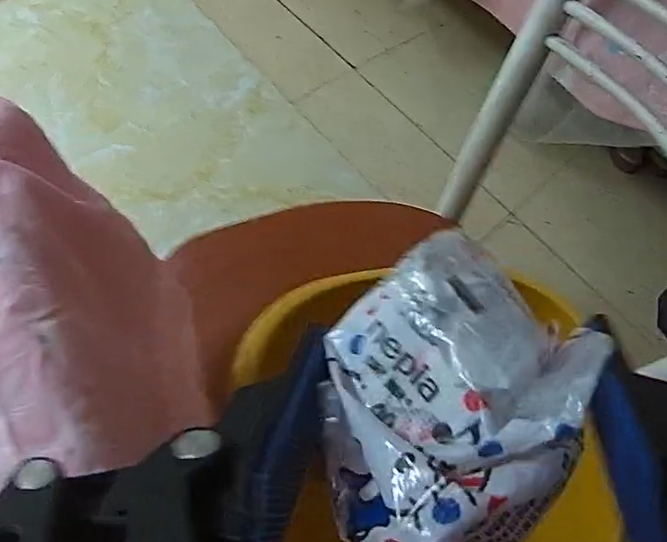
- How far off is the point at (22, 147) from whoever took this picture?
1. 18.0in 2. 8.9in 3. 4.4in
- 2
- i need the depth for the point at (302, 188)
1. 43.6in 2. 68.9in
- 1
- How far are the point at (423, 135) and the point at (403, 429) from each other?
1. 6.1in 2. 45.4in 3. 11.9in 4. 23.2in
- 2
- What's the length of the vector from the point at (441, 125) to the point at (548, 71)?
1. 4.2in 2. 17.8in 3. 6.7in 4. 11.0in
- 4
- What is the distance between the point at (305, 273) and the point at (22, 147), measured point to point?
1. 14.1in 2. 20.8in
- 1
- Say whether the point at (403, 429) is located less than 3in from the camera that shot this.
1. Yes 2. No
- 2
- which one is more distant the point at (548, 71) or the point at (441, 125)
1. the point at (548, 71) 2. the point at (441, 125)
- 2
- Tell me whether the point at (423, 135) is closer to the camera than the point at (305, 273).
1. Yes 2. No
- 2
